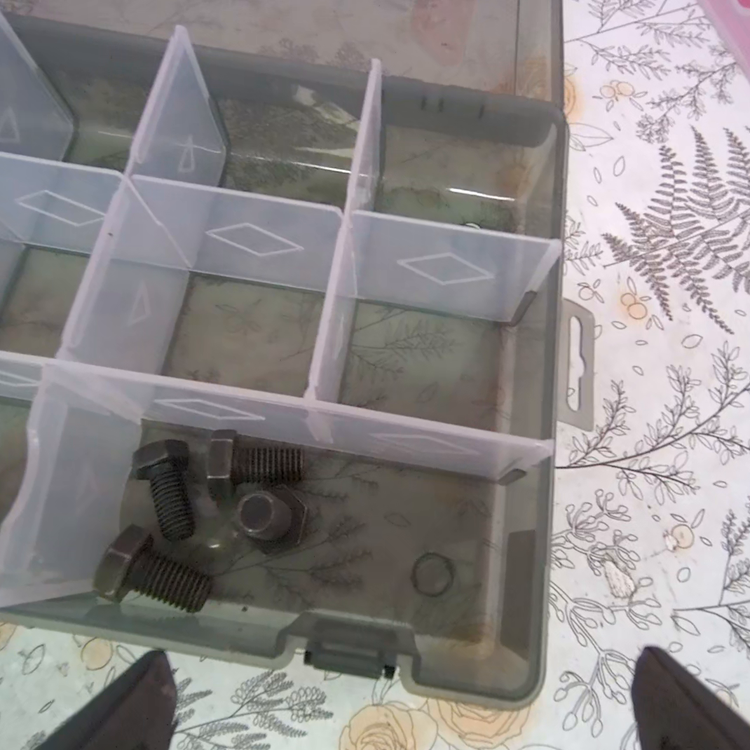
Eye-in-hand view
The correct sideways move for the gripper to avoid the grey organiser box at [31, 275] is to the right.
Shifting the grey organiser box at [31, 275] onto where the flat-lying black bolt at [134, 568] is means going, along the camera's axes, 7.3 cm to the right, 10.4 cm down and 4.8 cm back.
